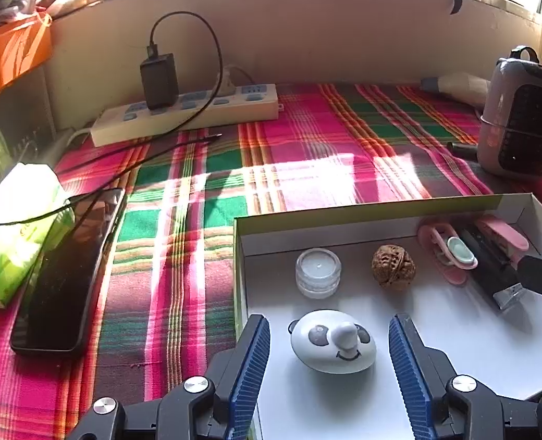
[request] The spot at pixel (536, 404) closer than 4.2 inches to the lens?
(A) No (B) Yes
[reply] B
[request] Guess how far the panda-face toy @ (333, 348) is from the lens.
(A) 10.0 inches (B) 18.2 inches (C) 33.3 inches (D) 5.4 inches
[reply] D
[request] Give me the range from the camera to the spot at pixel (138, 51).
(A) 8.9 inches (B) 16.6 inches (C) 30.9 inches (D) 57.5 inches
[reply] B
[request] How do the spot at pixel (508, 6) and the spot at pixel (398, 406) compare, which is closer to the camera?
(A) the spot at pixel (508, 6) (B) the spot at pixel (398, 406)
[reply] B
